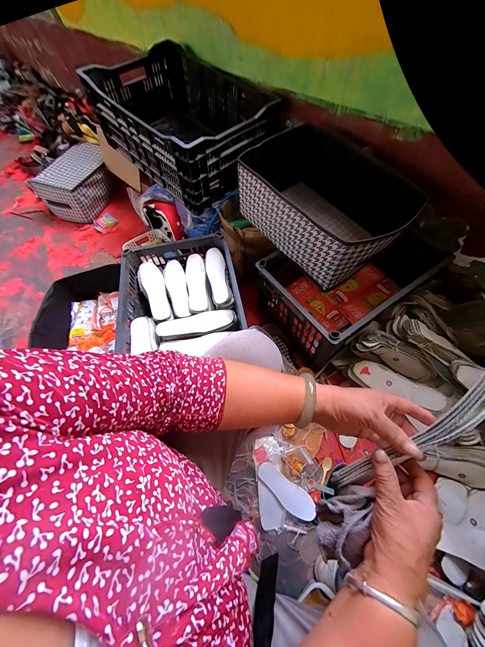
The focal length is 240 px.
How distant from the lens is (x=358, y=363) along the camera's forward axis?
0.74 meters

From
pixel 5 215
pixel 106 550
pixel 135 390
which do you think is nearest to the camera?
pixel 106 550

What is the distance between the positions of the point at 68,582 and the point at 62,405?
0.10m

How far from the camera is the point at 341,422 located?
0.31 meters

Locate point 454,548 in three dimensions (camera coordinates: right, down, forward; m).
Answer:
(0.485, 0.513, 0.559)

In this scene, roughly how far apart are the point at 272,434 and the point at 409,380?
0.43m

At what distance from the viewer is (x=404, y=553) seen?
9.06 inches

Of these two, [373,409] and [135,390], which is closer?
[135,390]

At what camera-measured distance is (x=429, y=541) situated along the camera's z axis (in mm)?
239

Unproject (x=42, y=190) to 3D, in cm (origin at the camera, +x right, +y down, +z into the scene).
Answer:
(-105.7, -70.6, 129.4)

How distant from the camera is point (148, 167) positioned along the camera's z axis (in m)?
0.92

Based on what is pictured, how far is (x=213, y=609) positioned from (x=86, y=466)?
153 mm

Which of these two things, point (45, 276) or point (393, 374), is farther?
point (45, 276)

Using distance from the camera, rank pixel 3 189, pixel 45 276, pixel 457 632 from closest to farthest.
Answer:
1. pixel 457 632
2. pixel 45 276
3. pixel 3 189

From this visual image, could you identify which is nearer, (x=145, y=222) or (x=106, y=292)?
(x=106, y=292)

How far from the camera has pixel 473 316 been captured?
2.417 feet

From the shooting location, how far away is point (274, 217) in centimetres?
66.9

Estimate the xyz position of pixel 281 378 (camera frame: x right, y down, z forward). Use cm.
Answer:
(5.3, 7.5, 33.1)

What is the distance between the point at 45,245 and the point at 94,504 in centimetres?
161.2

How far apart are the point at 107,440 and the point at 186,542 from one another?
0.11m

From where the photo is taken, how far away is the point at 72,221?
4.748ft

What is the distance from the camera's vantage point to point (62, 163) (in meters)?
1.39

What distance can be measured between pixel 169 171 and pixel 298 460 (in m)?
1.00
